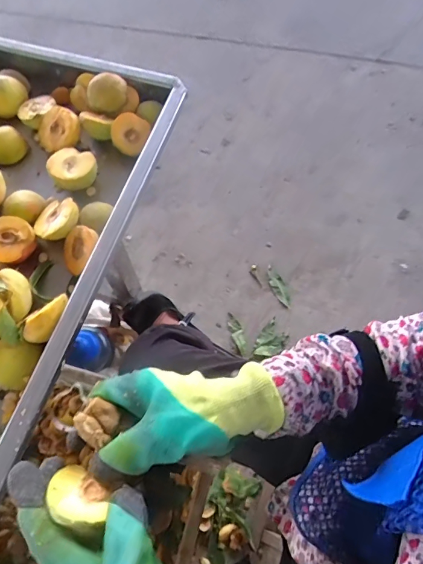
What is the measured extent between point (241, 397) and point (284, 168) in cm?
95.3

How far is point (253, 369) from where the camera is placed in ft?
1.02

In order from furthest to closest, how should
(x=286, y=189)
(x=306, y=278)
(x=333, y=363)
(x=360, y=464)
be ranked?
1. (x=286, y=189)
2. (x=306, y=278)
3. (x=360, y=464)
4. (x=333, y=363)

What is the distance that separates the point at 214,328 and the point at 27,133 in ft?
1.78

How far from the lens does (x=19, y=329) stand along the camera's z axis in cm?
43.1

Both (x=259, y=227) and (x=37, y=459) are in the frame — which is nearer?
(x=37, y=459)

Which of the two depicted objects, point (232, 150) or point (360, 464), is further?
point (232, 150)

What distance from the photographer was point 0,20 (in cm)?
138.2

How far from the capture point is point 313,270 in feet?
3.15

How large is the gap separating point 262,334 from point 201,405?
2.055ft

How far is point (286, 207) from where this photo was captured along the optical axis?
3.464ft

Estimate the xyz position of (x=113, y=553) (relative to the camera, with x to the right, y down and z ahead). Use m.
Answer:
(-0.059, 0.164, 0.233)

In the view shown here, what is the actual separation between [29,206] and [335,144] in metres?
0.97

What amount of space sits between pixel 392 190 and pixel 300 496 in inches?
37.27

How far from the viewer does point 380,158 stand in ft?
3.73

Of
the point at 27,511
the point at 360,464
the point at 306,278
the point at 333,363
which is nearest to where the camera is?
the point at 27,511

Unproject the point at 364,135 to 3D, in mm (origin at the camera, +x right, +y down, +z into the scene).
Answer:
(470, -451, 1190)

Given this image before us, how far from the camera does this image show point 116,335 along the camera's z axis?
0.81 metres

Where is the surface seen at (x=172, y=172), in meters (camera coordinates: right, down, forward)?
(-0.112, -0.313, 1.097)

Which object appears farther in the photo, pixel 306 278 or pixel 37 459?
pixel 306 278

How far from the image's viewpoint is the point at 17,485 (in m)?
0.27

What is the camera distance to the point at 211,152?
1.13m

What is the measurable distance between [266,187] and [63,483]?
92.4cm
